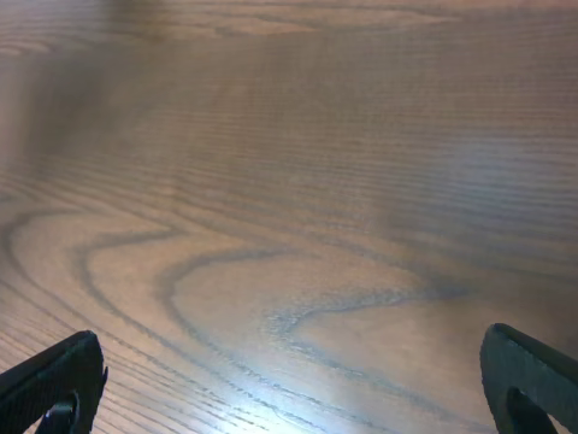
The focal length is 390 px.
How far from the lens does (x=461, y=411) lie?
0.190 meters

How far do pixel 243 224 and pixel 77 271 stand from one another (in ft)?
0.502

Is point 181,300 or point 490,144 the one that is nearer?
point 490,144

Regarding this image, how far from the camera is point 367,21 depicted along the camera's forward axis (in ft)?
0.953

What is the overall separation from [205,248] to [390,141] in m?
0.145

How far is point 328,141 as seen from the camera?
268 mm

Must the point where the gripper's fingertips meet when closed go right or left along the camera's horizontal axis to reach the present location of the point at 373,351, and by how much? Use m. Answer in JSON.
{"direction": "right", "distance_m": 0.048}

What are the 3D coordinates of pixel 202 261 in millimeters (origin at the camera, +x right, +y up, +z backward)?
(-61, -31, -274)

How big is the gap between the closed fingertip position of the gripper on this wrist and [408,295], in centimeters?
13.9

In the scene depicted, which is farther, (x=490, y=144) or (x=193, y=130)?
(x=193, y=130)

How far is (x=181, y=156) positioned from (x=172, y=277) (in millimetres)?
100

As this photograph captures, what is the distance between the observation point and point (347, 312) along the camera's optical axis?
225mm

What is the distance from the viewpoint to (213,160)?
0.300 meters

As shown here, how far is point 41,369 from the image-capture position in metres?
0.075

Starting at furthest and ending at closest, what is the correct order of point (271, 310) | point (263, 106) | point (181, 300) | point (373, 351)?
1. point (263, 106)
2. point (181, 300)
3. point (271, 310)
4. point (373, 351)

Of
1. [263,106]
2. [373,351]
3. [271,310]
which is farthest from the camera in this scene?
[263,106]

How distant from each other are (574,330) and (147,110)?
1.131 feet

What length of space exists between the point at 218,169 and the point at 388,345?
17.2 centimetres

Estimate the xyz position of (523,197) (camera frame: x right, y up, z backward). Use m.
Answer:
(0.127, 0.011, -0.212)

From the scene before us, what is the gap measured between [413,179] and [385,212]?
2.7 cm

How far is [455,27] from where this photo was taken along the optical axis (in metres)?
0.262

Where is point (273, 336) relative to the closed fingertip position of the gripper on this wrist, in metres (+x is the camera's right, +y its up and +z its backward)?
(-0.008, -0.038, -0.142)

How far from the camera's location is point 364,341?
217 mm

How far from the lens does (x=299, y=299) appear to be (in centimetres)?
23.9

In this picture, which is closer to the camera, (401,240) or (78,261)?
(401,240)

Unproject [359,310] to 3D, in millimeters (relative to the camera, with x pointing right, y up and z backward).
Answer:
(40, -53, -223)

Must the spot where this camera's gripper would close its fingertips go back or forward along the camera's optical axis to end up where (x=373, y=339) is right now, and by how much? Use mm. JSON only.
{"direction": "forward", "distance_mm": 121}
